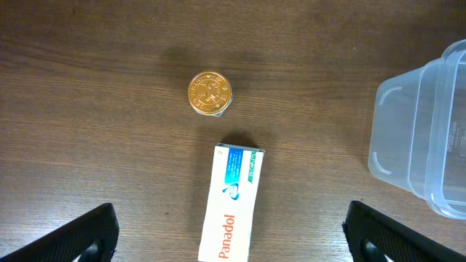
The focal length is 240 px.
<question>Is the gold-lidded small jar at (x=209, y=89) rightward of where the gripper currently is? Yes or no?</question>
<answer>No</answer>
<question>need to line the fingers up with the container at (x=418, y=139), which way, left or right?</question>
<answer>Right</answer>
<question>If the end effector travels 60 mm straight along where it's pointed, does it stop short of the gold-lidded small jar at (x=209, y=89)? Yes or no?</question>
<answer>Yes</answer>
<question>What's the planar correction from the current tool axis to the white Panadol box at (x=226, y=239)? Roughly is fine.</question>
<answer>Left: 7 mm / down: 125 mm</answer>
<question>how far till the fingertips are even with the container at (x=418, y=139)
Roughly is fine.</question>
<answer>Approximately 112 mm</answer>
<question>By how much should the gripper move forward to bring its tips level with the white Panadol box at (x=226, y=239)? Roughly is fine.</question>
<answer>Approximately 90 mm</answer>
<question>What is the vertical displacement of the gold-lidded small jar at (x=209, y=89) from the gripper axis in the gripper's frame? Roughly is fine.</question>
<answer>Up: 12 mm</answer>
